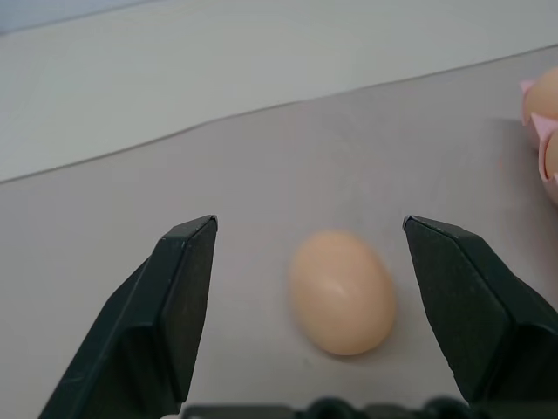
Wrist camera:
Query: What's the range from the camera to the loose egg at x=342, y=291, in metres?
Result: The loose egg at x=342, y=291 sits about 0.121 m away.
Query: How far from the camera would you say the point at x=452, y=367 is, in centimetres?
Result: I'd say 7.6 cm.
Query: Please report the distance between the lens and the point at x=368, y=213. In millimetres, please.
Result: Approximately 183 mm.
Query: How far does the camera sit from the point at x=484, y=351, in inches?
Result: The point at x=484, y=351 sits about 2.6 in away.
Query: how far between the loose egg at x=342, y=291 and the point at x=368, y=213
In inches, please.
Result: Estimated: 2.8 in.
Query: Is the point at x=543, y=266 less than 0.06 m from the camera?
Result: No.
